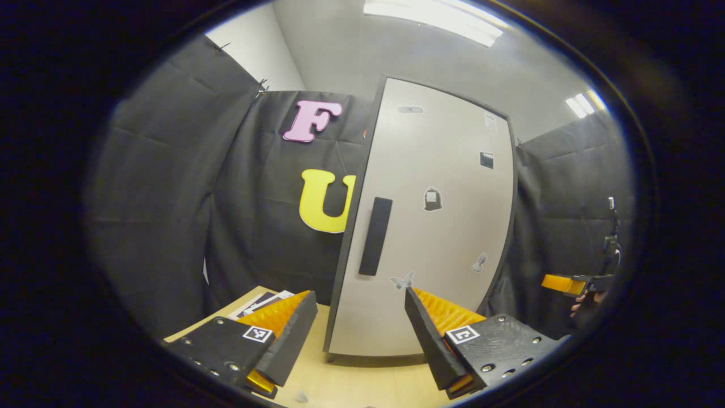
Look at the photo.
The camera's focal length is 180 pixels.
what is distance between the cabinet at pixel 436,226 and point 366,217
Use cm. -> Looks like 14.2 centimeters.
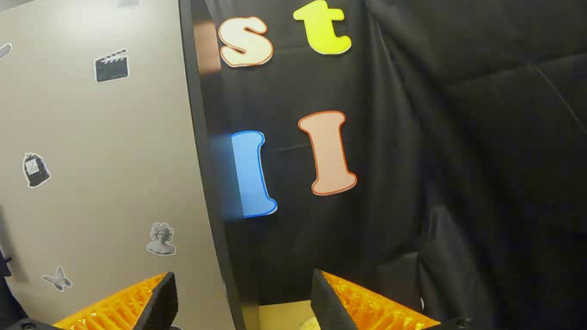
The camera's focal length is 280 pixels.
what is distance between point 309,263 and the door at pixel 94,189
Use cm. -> Looks like 60.5 centimeters.
